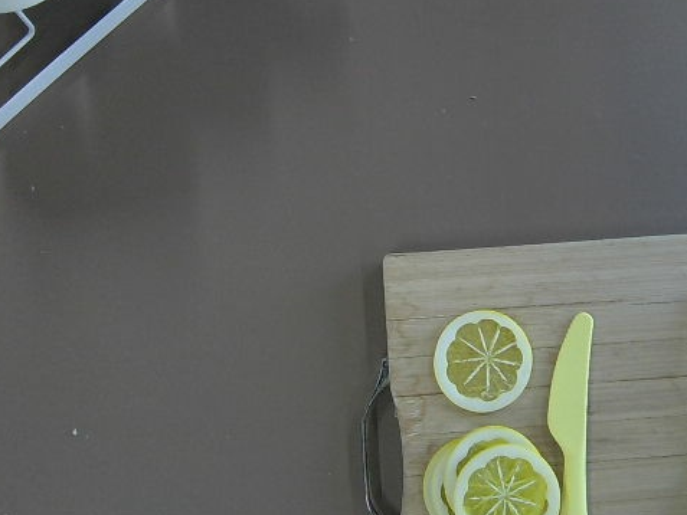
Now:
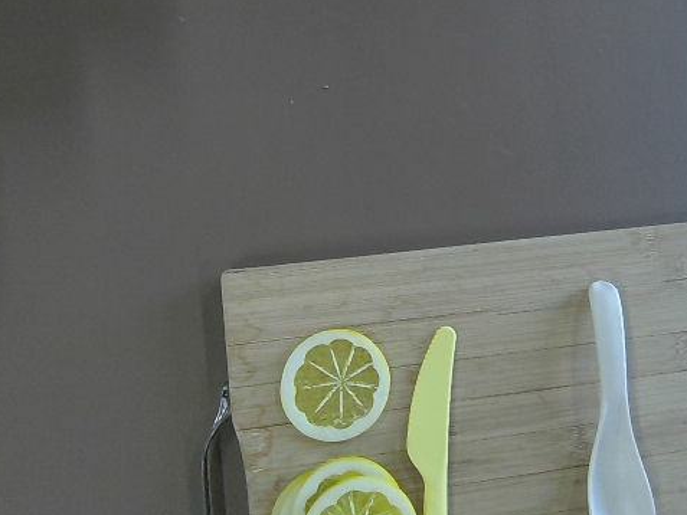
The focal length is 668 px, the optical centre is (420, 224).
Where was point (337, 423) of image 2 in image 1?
[484, 396]
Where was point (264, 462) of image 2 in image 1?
[418, 427]
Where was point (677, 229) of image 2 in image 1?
out of view
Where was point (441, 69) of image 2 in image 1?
[577, 83]
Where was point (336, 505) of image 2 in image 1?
[485, 468]
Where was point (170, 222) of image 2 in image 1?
[338, 212]
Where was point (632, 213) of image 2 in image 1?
out of view
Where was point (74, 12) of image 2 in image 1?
[262, 33]
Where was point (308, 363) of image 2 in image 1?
[459, 339]
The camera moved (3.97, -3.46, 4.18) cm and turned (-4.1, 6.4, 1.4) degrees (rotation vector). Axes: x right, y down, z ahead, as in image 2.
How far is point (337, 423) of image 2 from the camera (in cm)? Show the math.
In image 1: (484, 396)
Lens distortion: small
Corrected for the turn = (484, 396) rotated by (4.1, -6.4, -1.4) degrees = (412, 344)
Disparity in y = 344 − 423 = -79 px
Pixels from centre = 344 − 224 = 120 px
Depth = (focal length × move down − pixels from centre × move ahead) / disparity = (668 × (-3.46) − 120 × 4.18) / (-79) = (-2311.28 − 501.6) / (-79) = -2812.88 / (-79) = 35.6 cm
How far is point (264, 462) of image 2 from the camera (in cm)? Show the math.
In image 1: (418, 427)
Lens distortion: small
Corrected for the turn = (418, 427) rotated by (4.1, -6.4, -1.4) degrees = (348, 378)
Disparity in x = 348 − 264 = 84 px
Pixels from centre = 348 − 420 = -72 px
Depth = (focal length × move right − pixels from centre × move ahead) / disparity = (668 × 3.97 − (-72) × 4.18) / 84 = (2651.96 − (-300.96)) / 84 = 2952.92 / 84 = 35.2 cm
